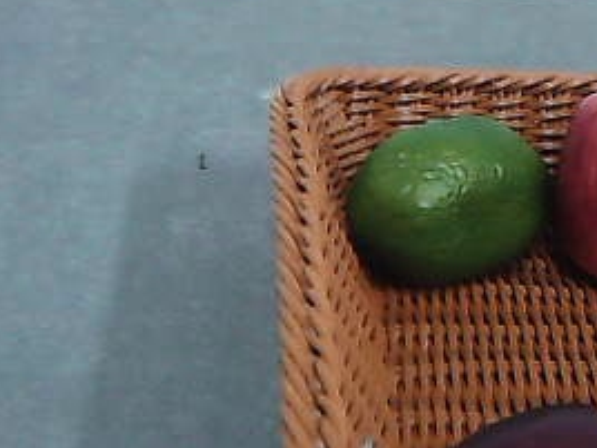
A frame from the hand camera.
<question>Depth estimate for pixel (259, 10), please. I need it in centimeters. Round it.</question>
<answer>Around 67 centimeters</answer>
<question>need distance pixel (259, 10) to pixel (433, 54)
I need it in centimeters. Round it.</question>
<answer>Around 13 centimeters</answer>
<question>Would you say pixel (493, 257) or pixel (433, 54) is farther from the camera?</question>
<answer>Pixel (433, 54)</answer>
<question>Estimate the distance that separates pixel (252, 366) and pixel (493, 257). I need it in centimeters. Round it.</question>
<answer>Around 9 centimeters</answer>
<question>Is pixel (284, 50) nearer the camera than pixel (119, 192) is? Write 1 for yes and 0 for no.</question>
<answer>0</answer>
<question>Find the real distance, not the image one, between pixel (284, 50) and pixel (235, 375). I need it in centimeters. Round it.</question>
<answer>Around 31 centimeters</answer>
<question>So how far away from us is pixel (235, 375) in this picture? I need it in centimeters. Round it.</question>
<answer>Around 34 centimeters</answer>
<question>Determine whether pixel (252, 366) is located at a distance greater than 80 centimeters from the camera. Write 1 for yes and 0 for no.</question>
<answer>0</answer>
